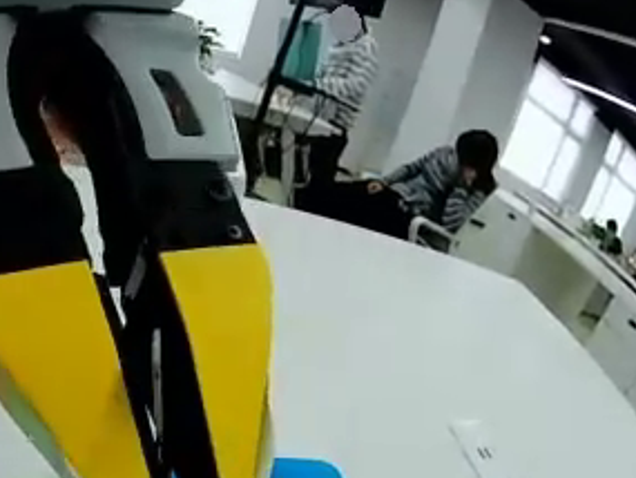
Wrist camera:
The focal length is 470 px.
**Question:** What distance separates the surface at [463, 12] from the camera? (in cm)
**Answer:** 394.9 cm

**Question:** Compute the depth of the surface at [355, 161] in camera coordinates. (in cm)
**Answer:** 473.2 cm

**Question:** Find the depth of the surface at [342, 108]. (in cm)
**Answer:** 217.6 cm

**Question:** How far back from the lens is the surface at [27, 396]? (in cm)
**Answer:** 5.3 cm

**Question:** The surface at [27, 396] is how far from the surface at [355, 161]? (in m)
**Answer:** 4.767 m

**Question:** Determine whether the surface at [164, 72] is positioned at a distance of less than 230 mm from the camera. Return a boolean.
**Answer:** true

